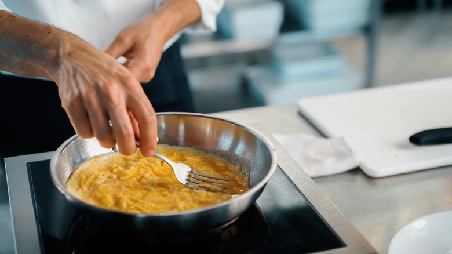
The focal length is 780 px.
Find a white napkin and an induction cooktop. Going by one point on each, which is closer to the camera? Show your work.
White napkin: pixel (319, 153), depth ≈ 115.1 cm
Induction cooktop: pixel (245, 234), depth ≈ 90.8 cm
Compare the depths: 90.8 < 115.1
Answer: induction cooktop
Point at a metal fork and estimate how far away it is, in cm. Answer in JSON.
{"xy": [192, 176], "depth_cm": 97.2}
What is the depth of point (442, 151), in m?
1.156
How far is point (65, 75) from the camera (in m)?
0.921
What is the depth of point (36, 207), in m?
0.959
